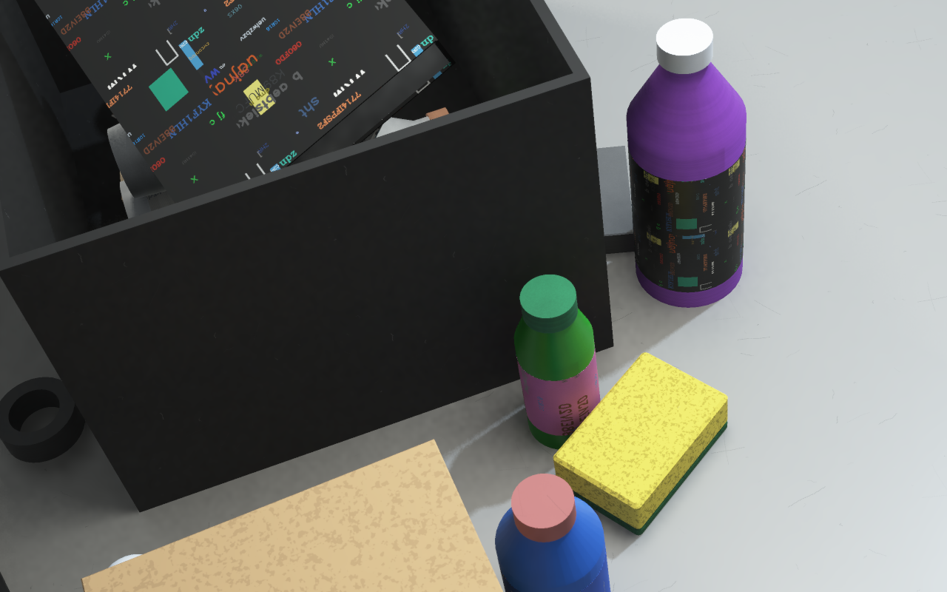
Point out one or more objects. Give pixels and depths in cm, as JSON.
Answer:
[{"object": "bottle", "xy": [555, 360], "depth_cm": 77.1}]

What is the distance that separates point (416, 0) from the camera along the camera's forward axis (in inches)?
43.67

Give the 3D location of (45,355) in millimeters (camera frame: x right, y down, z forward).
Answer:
(-278, 39, 932)

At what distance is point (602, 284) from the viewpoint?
2.726ft

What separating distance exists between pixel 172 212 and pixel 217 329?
8.9cm

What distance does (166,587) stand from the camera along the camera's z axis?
697mm

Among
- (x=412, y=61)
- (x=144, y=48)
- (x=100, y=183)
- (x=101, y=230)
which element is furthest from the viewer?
(x=100, y=183)

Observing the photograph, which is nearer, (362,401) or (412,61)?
(412,61)

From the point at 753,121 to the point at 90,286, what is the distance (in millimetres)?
486

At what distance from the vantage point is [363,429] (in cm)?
85.7

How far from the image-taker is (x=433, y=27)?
1.086 m

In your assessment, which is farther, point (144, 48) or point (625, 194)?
point (625, 194)

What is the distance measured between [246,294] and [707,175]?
0.263 meters

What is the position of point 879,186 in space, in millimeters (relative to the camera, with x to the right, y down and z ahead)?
(263, -71, 933)

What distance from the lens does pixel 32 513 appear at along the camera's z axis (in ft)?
2.803

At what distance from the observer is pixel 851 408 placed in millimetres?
828

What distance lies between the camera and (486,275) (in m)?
0.792
